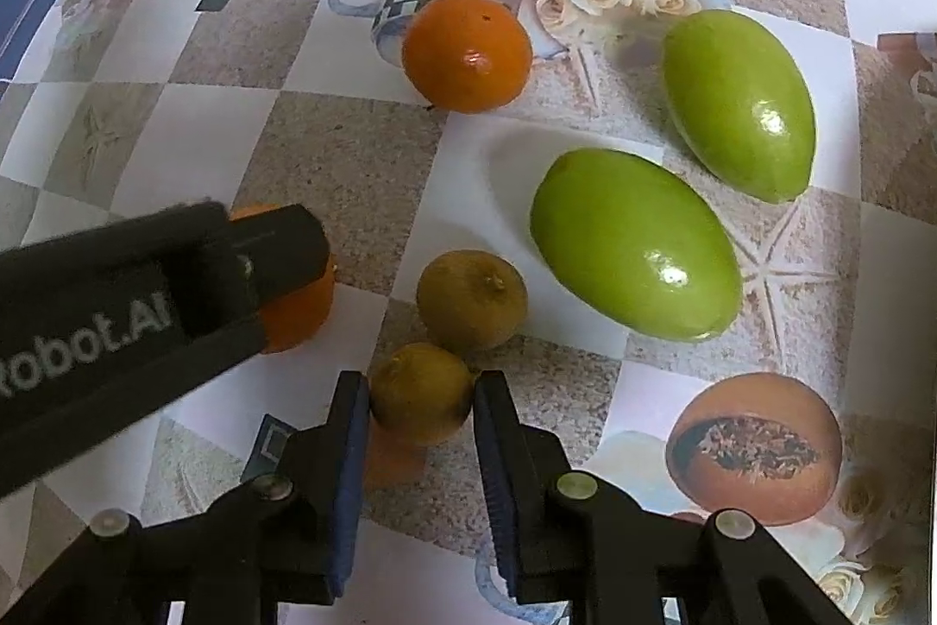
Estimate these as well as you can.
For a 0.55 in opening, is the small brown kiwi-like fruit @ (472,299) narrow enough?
no
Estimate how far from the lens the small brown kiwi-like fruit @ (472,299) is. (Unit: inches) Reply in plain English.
From the viewpoint of this photo, the small brown kiwi-like fruit @ (472,299) is 4.8 in away.
